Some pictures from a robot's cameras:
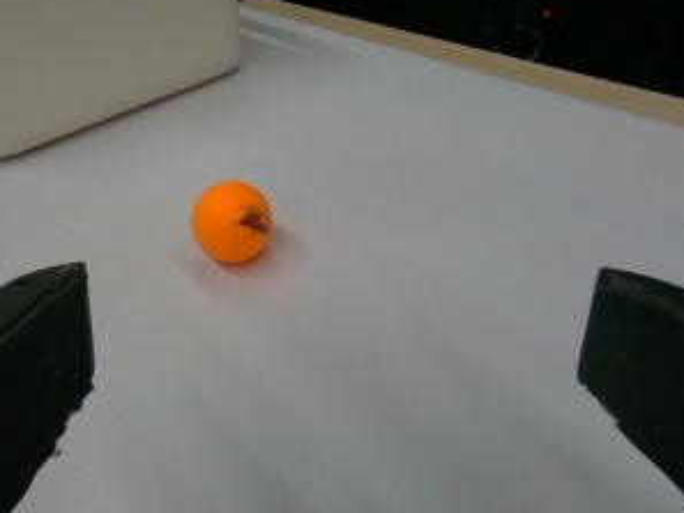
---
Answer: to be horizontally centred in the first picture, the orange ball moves right.
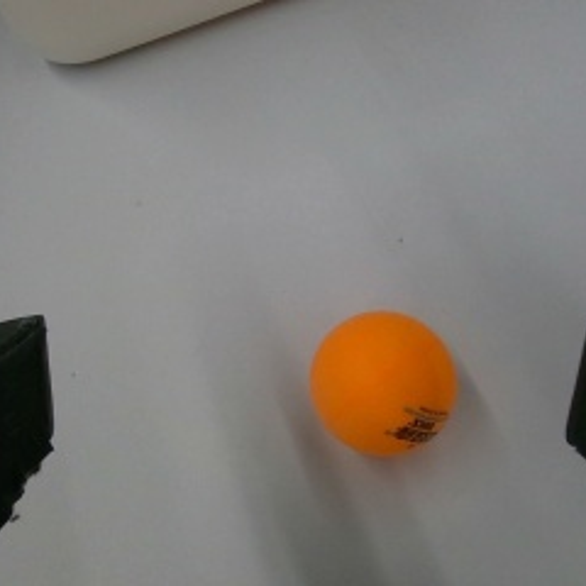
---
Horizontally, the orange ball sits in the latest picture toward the right.
